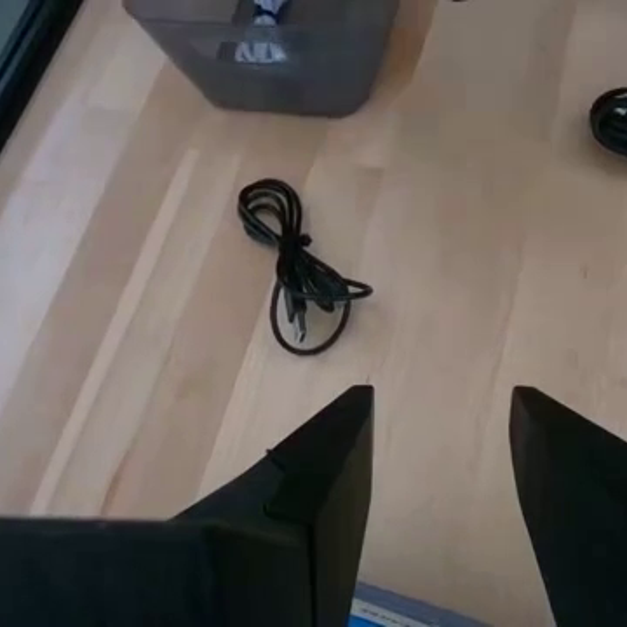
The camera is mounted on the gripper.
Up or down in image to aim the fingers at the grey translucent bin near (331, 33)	up
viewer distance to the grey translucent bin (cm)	32.1
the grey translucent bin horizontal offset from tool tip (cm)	left 4.3
